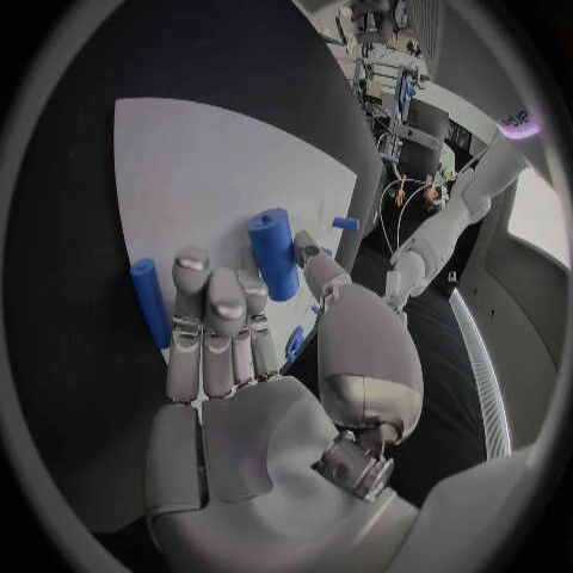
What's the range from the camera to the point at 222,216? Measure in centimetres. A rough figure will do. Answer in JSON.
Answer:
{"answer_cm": 11}
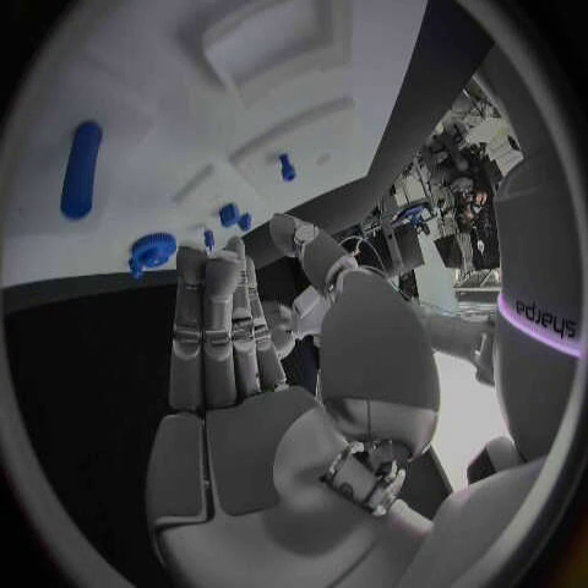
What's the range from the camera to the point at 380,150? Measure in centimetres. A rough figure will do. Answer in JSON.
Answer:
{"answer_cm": 18}
